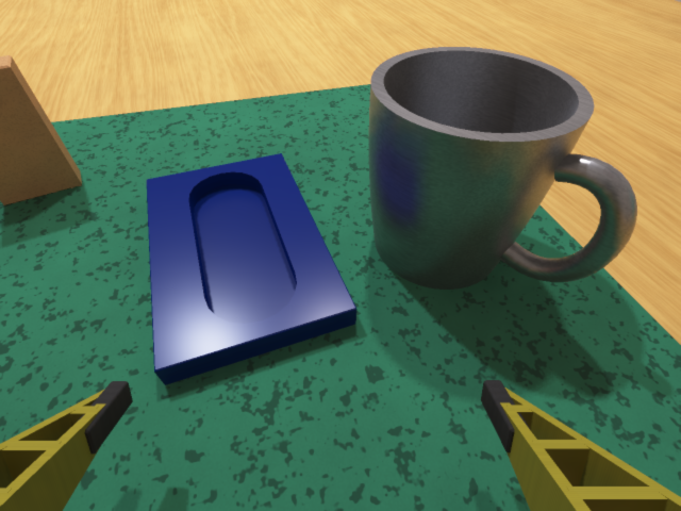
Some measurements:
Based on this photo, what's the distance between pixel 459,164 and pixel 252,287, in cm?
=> 10.5
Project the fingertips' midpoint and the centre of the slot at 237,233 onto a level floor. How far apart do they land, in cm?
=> 9.6
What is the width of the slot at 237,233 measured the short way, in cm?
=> 4.0
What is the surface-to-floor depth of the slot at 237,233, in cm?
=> 1.0
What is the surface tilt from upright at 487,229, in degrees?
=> 5
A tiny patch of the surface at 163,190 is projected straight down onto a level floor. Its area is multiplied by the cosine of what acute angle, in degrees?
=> 0
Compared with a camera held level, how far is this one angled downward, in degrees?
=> 47
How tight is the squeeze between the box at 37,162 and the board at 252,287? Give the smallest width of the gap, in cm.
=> 4.7
